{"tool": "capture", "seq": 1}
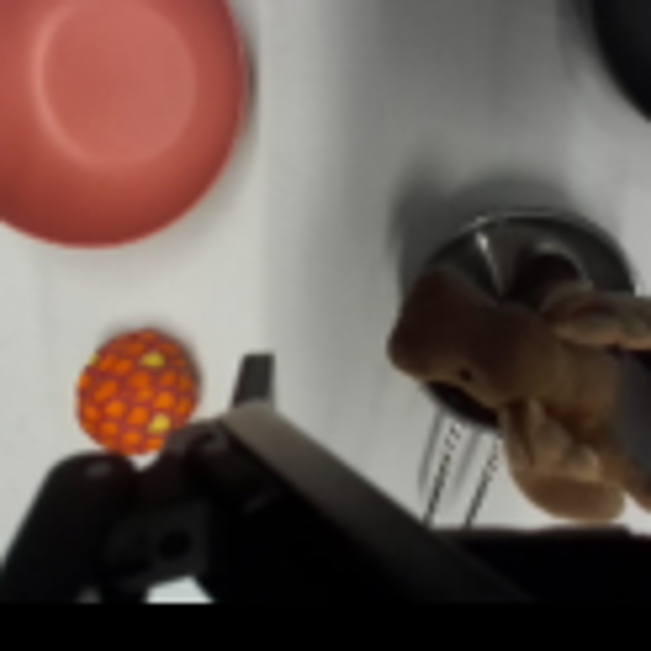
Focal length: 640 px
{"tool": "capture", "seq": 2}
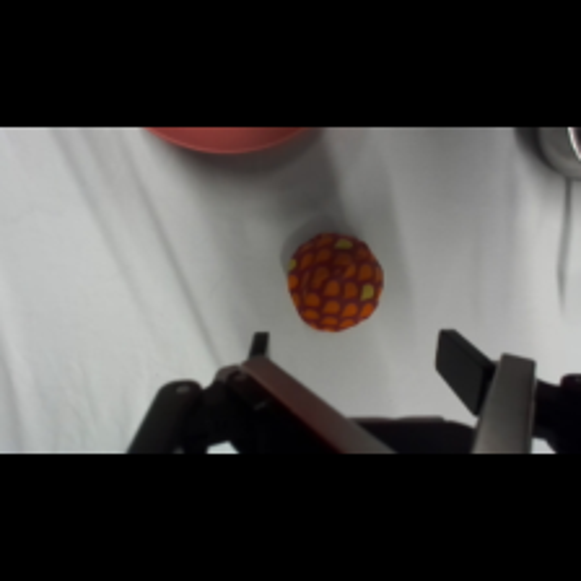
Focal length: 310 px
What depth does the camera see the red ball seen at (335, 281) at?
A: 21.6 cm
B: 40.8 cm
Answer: A
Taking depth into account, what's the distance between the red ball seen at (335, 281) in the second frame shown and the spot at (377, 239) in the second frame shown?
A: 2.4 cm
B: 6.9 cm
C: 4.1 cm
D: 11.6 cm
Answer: B
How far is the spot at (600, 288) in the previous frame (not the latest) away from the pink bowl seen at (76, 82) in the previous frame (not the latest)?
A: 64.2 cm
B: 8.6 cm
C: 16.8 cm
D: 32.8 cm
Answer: D
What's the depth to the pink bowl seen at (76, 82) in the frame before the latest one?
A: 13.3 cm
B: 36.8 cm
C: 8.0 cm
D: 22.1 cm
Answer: B
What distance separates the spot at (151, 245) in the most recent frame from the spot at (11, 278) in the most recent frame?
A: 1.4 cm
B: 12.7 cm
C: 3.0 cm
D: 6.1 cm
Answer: B
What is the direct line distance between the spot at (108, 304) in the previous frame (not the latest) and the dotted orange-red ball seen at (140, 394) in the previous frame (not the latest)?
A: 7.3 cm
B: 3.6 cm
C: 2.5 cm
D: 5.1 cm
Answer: A
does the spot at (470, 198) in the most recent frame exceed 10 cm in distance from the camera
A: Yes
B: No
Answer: A
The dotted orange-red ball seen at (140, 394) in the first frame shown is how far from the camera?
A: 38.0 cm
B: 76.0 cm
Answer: A
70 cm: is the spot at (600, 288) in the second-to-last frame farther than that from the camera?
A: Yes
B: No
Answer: B
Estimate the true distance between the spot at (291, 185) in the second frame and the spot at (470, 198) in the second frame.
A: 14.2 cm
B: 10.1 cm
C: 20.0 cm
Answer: A
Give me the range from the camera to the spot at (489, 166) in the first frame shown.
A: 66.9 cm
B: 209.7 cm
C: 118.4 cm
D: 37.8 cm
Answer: D
